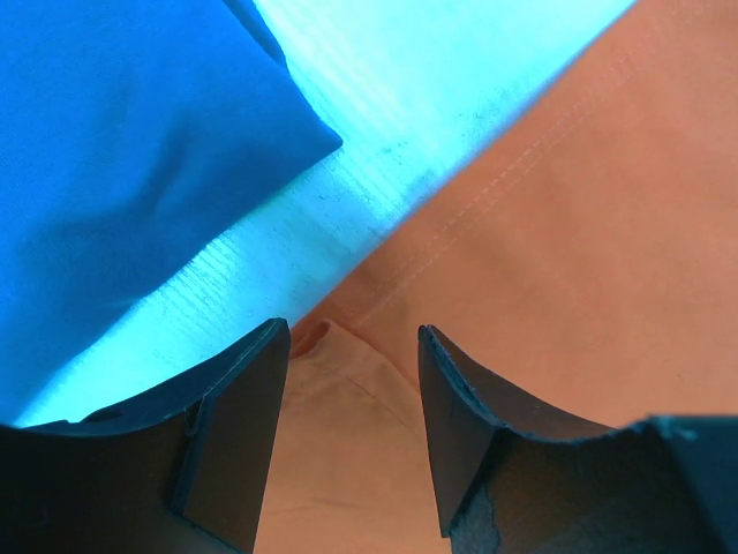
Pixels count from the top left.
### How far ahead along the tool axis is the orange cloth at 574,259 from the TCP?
around 1.5 in

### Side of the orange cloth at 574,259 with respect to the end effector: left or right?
right

